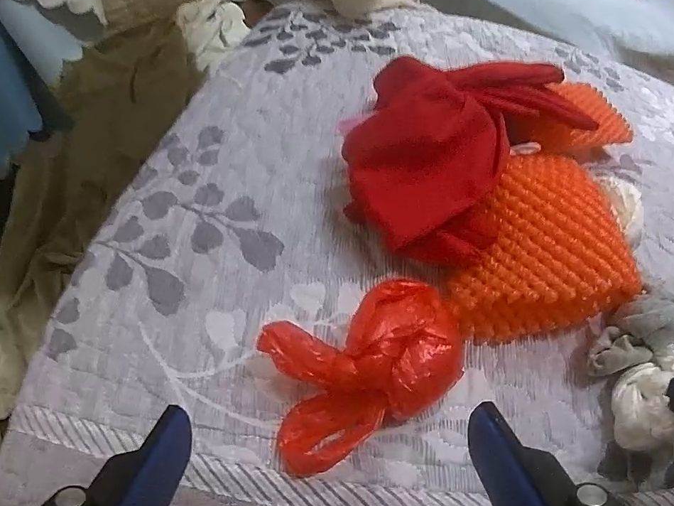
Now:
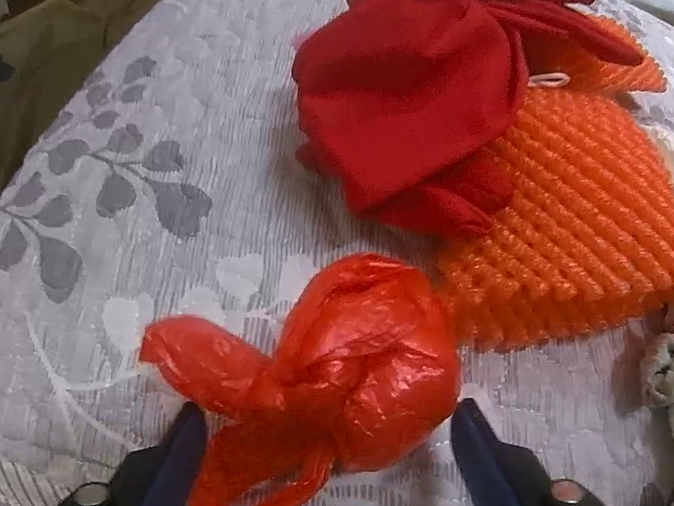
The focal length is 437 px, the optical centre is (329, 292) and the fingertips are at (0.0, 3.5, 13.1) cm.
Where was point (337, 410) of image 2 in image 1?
[387, 373]
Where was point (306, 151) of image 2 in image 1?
[351, 208]
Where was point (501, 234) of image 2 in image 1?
[489, 262]
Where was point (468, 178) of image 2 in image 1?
[466, 226]
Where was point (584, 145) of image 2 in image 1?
[547, 197]
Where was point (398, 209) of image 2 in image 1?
[419, 248]
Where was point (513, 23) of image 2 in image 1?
[499, 108]
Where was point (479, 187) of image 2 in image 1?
[474, 232]
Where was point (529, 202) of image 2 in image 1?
[508, 239]
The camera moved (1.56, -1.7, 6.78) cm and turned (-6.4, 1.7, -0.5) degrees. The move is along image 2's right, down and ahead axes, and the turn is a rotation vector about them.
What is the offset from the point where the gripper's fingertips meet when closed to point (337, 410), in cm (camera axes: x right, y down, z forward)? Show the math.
Same point in image 1: (387, 373)
Lens distortion: small
Corrected for the turn = (387, 373) rotated by (6.4, -1.7, 0.5) degrees = (373, 324)
Shift in y = 324 - 410 = -86 px
Pixels from centre = 324 - 292 = 32 px
Depth = (focal length * move down - pixels from centre * move ahead) / shift = (437 * (-1.7) - 32 * 6.78) / (-86) = (-742.9 - 216.96) / (-86) = -959.86 / (-86) = 11.2 cm
Right of the camera = (x - centre x) * depth / focal length = (337 - 329) * 11.2 / 437 = 0.2 cm
Down from the camera = (y - centre y) * depth / focal length = (410 - 292) * 11.2 / 437 = 3.0 cm
Offset = (right, down, depth) - fingertips = (0.2, 3.0, 11.2) - (0.0, 3.5, 13.1) = (0.2, -0.5, -1.9) cm
Is that point where the fingertips would close? yes
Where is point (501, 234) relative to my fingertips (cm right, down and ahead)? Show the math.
Same point in image 1: (489, 262)
Lens distortion: too large to triangulate
Depth by eye: about 13.8 cm
Right of the camera: about 5.8 cm
Down from the camera: about -1.9 cm
Offset = (right, down, depth) - fingertips = (5.8, -1.9, 13.8) - (0.0, 3.5, 13.1) = (5.8, -5.4, 0.7) cm
Is that point where the fingertips would close? no
